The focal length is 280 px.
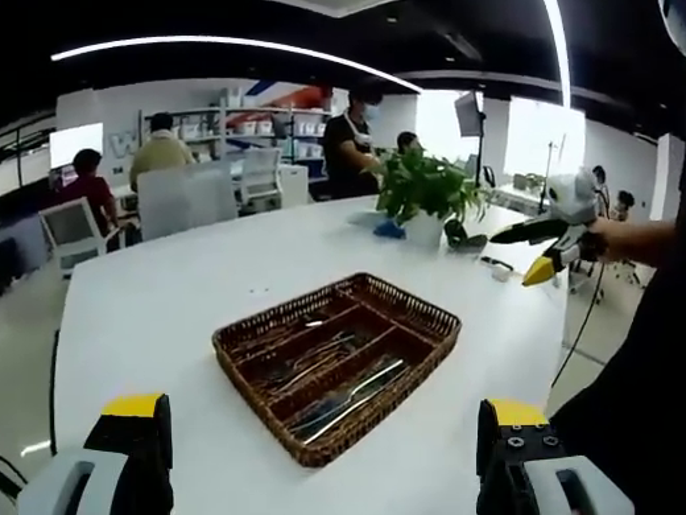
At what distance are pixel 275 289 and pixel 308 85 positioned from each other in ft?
17.396

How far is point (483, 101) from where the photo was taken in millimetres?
4165

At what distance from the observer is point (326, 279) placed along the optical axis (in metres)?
0.636

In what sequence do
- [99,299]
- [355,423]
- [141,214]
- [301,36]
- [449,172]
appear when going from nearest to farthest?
[355,423], [99,299], [449,172], [141,214], [301,36]

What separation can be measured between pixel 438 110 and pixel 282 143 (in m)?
3.026

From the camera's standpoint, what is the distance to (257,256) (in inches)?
28.14

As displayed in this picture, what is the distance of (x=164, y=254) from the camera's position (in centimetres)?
68.7

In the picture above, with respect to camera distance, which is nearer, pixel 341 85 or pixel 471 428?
pixel 471 428

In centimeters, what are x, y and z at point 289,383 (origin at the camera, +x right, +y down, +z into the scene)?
(-7.3, 17.5, 35.3)

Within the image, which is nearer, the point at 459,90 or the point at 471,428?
the point at 471,428

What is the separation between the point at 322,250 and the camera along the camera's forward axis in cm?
78.9

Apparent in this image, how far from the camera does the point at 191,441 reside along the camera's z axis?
242mm

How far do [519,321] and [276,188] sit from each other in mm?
2836

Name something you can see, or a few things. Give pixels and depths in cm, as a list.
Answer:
- wicker cutlery tray (421, 349): 41.4 cm
- potted plant (425, 194): 81.3 cm

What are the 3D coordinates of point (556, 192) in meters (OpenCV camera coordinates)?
(0.307, -0.094, 0.304)

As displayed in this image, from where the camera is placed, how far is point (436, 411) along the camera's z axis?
329mm

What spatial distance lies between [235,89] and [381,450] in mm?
5143

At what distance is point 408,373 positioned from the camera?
15.25 inches
